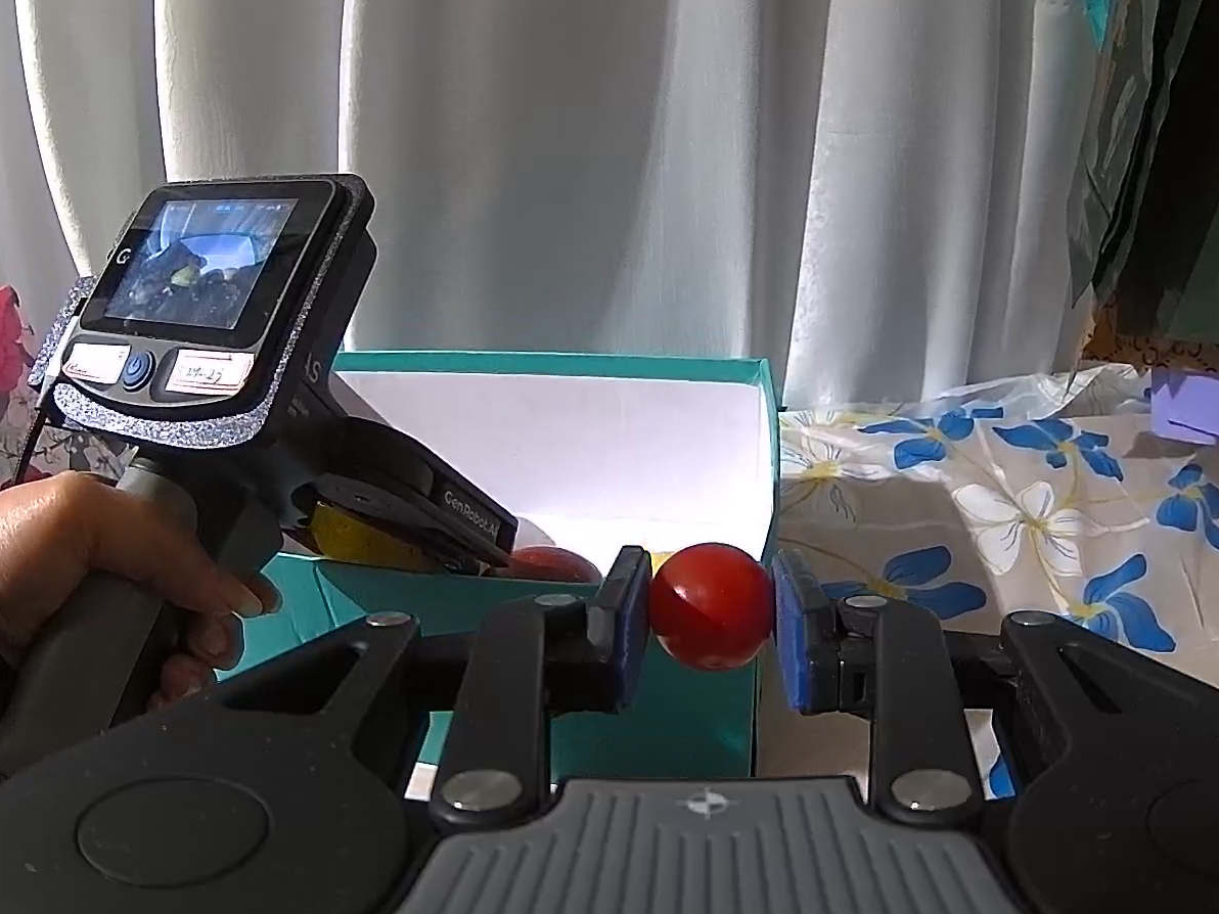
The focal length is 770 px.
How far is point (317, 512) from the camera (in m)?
0.235
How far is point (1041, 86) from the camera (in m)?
0.511
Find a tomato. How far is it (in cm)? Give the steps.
Position in the image: (710, 605)
Edges: (710, 543), (710, 671)
Apparent size = 671 - 543 = 128 px
Physical size ≈ 2.3 cm
Depth = focal length * physical size / apparent size = 770 * 2.3 / 128 = 13.8 cm
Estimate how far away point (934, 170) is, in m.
0.533
